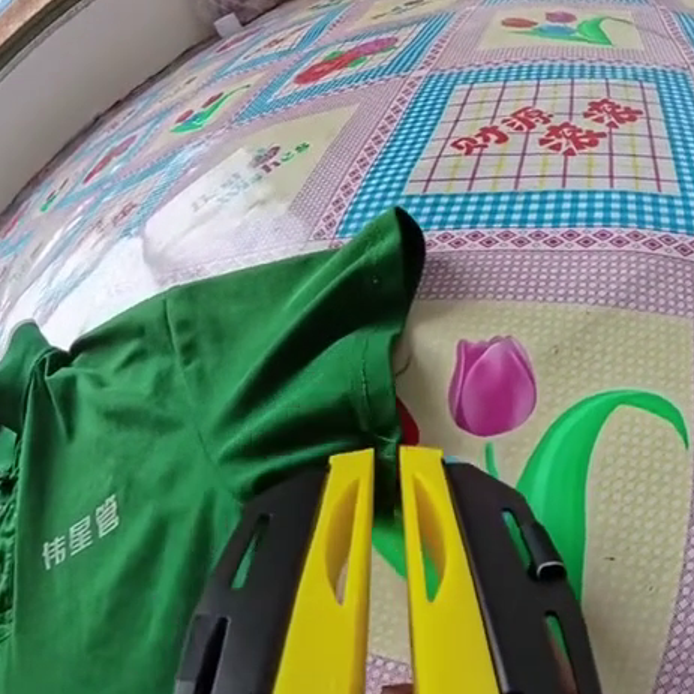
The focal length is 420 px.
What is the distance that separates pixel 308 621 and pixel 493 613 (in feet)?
0.110

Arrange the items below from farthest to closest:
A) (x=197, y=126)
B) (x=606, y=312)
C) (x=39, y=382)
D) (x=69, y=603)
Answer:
(x=197, y=126), (x=39, y=382), (x=69, y=603), (x=606, y=312)

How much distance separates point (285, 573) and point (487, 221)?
212 millimetres

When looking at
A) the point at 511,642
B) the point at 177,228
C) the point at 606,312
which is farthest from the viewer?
the point at 177,228

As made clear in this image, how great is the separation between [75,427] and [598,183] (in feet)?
1.256

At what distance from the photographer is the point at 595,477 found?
0.429 ft

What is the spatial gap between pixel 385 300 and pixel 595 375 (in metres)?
0.100

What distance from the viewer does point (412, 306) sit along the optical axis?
0.210 metres

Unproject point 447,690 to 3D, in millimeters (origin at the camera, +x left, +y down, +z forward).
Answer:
(-14, 52, 48)

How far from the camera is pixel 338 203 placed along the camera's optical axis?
29.4 centimetres

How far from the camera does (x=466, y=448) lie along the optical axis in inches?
6.27

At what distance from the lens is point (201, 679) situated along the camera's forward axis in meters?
0.054

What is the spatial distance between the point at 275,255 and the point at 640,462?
0.812 ft

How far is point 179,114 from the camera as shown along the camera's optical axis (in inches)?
26.56

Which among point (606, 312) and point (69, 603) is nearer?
point (606, 312)

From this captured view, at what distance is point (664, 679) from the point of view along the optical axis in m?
0.081

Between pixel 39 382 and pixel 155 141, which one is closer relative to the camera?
pixel 39 382

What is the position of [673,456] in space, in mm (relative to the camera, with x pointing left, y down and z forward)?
(-120, 33, 122)

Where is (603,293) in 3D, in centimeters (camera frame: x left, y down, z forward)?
(-11.4, -3.0, 17.2)

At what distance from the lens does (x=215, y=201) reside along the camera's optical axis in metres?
0.387

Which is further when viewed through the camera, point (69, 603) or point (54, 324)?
point (54, 324)

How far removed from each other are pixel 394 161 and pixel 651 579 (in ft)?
0.965

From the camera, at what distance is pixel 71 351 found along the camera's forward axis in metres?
0.331
